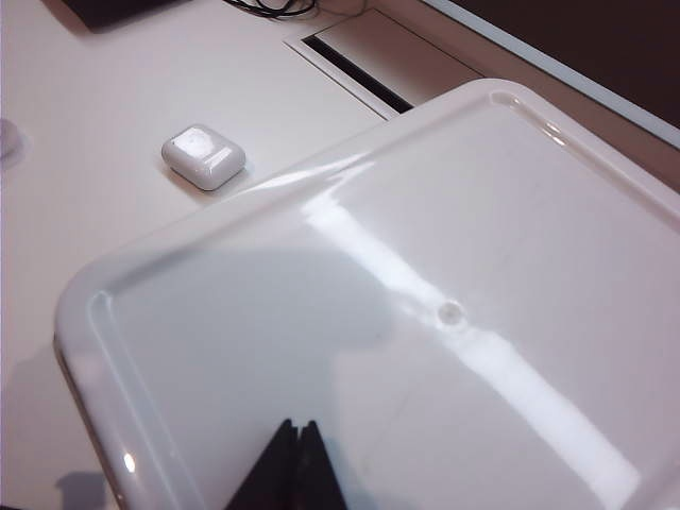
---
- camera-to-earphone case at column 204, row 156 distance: 34.7 cm
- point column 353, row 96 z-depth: 41.6 cm
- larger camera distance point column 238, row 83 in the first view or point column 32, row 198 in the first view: point column 238, row 83 in the first view
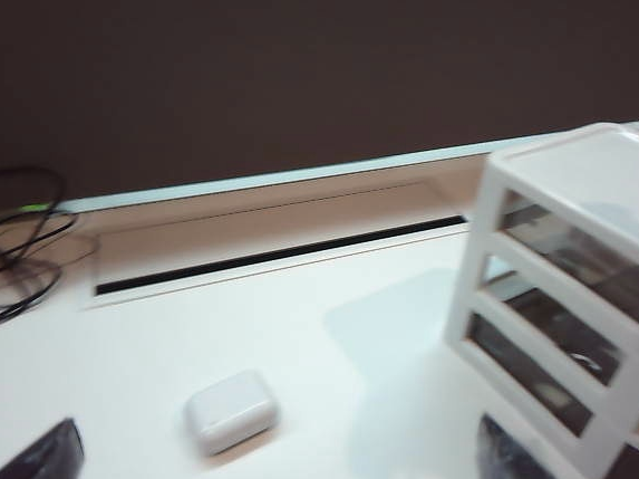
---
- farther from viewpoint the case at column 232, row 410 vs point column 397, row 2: point column 397, row 2
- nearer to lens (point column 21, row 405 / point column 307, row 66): point column 21, row 405
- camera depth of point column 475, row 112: 61.6 cm
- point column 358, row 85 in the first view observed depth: 42.5 cm
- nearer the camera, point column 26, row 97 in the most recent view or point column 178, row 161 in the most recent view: point column 26, row 97 in the most recent view
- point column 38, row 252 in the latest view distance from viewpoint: 47.9 cm
